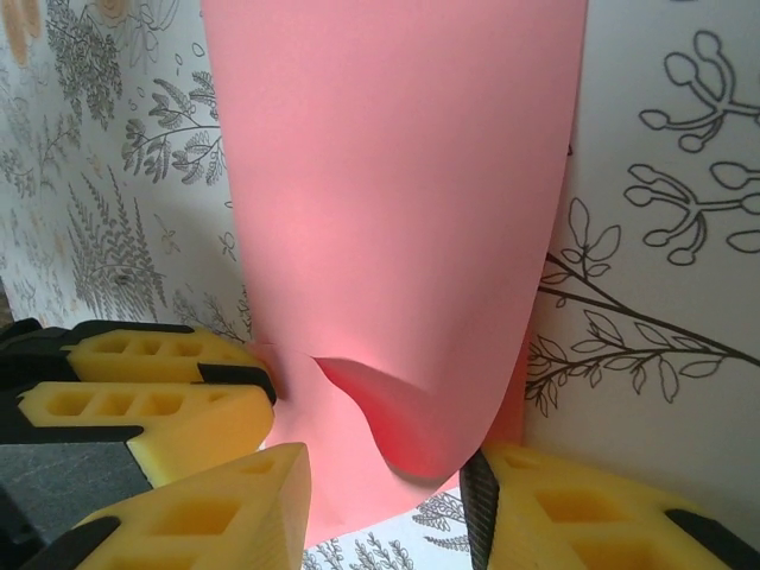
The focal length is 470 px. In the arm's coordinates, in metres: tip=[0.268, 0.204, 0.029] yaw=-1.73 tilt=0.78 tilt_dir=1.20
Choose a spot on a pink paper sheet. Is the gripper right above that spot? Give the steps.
Pink paper sheet: at (397, 130)
Spot straight below the gripper: (437, 427)
Error right in the image ≈ -0.012 m
Error up in the image ≈ 0.064 m
Image right, in the arm's axes = (cos(yaw), sin(yaw)) = (cos(-1.73), sin(-1.73)) = (-0.159, -0.987)
Image up, in the arm's axes = (-sin(yaw), cos(yaw)) = (0.987, -0.159)
Move = error right * image right + error up * image up = -0.012 * (-0.159, -0.987) + 0.064 * (0.987, -0.159) = (0.065, 0.002) m
New position = tip + move = (0.268, 0.204) + (0.065, 0.002) = (0.333, 0.206) m
Length of the move = sqrt(0.065^2 + 0.002^2) = 0.065 m
Lined up (within 0.02 m)? 0.065 >= 0.02, so no
